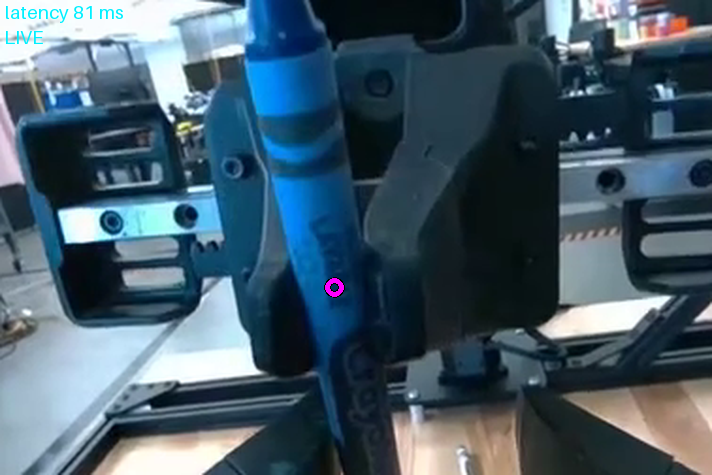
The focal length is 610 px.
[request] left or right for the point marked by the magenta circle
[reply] left
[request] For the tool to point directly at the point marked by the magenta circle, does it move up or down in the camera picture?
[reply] up
